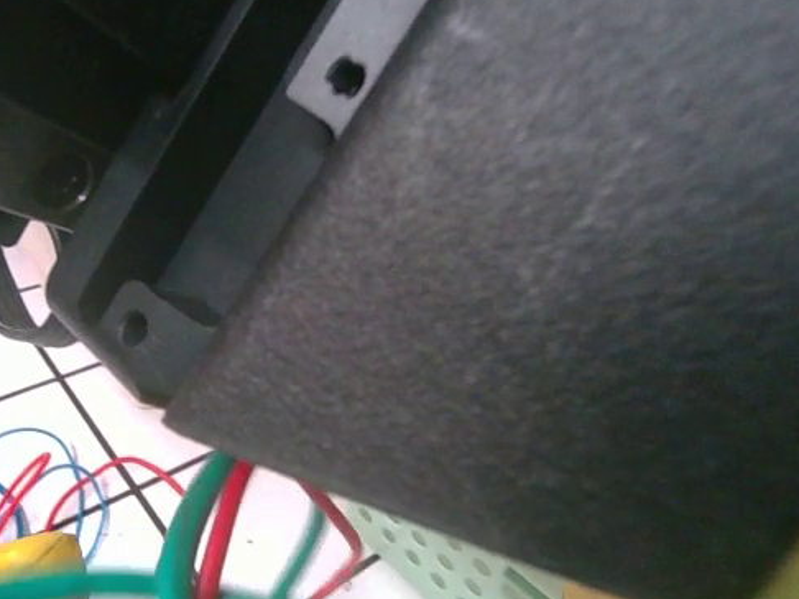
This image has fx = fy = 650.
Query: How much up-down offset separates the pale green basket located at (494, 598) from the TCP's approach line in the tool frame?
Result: 14.0 centimeters down
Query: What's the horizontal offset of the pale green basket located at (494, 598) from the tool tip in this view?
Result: 7.0 centimeters to the right
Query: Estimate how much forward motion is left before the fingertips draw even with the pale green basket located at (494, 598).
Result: approximately 11.5 centimeters
